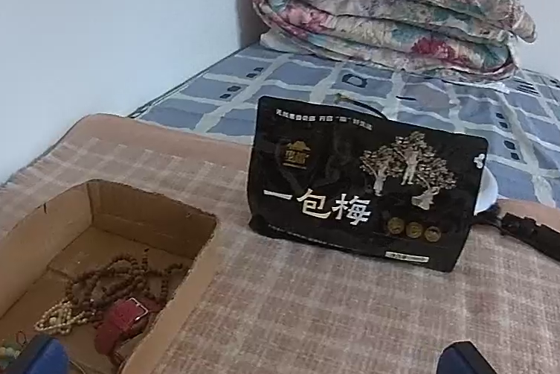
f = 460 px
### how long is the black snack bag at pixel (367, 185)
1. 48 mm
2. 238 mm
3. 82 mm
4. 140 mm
2. 238 mm

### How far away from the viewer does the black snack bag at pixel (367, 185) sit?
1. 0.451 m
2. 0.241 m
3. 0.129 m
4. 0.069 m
1. 0.451 m

